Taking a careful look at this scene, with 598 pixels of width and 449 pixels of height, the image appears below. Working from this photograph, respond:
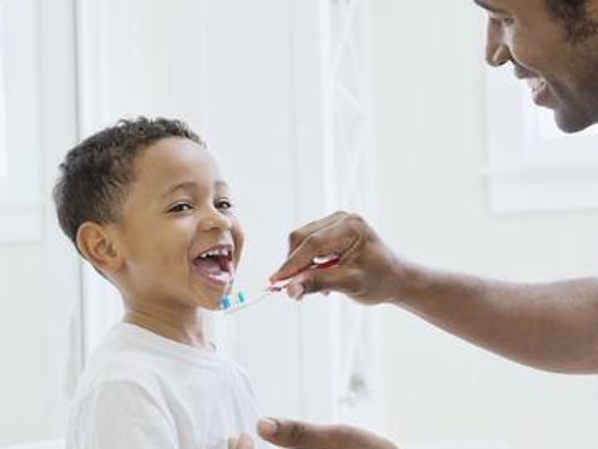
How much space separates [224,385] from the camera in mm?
1259

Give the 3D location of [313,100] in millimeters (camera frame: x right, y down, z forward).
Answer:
(31, -267, 2119)

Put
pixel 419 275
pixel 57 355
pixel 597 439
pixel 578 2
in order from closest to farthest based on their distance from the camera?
1. pixel 578 2
2. pixel 419 275
3. pixel 57 355
4. pixel 597 439

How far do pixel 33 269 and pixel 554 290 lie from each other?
872 mm

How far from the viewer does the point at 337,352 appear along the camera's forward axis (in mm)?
2127

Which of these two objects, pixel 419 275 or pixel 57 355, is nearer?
pixel 419 275

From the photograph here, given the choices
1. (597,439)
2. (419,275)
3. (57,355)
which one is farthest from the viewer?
(597,439)

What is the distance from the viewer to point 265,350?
210 cm

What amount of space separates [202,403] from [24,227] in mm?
615

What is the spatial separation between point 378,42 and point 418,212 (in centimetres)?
48

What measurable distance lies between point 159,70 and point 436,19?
0.86 m

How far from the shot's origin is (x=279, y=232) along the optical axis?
211cm

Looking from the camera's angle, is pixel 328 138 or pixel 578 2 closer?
pixel 578 2

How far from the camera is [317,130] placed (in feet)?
6.95

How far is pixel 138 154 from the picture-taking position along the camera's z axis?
1.29 meters

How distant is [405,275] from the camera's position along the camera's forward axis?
55.0 inches

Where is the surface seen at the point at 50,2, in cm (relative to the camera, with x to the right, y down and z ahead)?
(-46, -41, 180)

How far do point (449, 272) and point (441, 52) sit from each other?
1334mm

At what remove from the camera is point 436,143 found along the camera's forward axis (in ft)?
8.71

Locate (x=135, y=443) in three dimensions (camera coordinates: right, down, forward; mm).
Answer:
(-183, 244, 1065)

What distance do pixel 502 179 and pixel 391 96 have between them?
381mm

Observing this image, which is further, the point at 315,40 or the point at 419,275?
the point at 315,40

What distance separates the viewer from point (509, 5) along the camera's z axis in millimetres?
973
